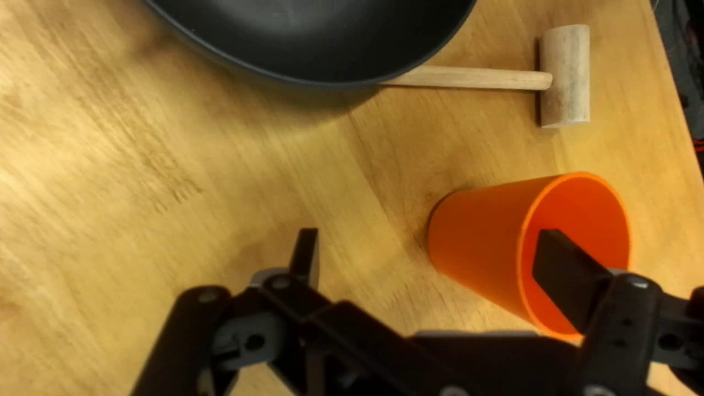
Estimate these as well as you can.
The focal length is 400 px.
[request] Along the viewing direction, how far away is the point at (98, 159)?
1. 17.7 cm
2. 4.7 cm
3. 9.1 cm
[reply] 1. 17.7 cm
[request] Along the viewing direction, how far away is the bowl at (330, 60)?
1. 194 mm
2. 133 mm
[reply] 1. 194 mm
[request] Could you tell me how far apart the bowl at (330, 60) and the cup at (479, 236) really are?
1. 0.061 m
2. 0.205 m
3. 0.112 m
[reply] 3. 0.112 m
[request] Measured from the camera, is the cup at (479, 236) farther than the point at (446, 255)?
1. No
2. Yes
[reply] 1. No
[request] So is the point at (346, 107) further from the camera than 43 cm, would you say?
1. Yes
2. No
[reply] 2. No
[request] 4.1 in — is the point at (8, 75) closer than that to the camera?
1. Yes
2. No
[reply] 2. No
